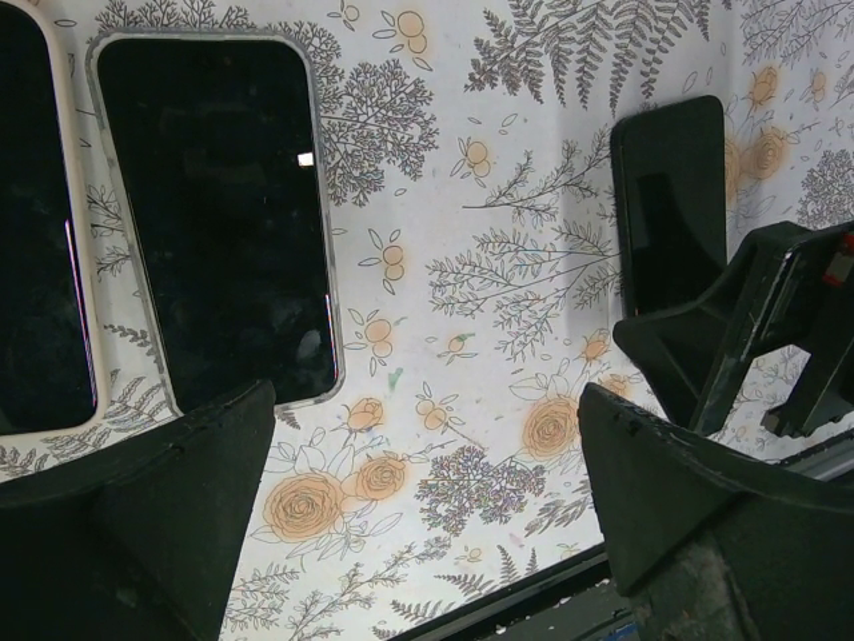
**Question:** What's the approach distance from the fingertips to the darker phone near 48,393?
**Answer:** 23 mm

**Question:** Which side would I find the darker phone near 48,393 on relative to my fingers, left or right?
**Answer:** left

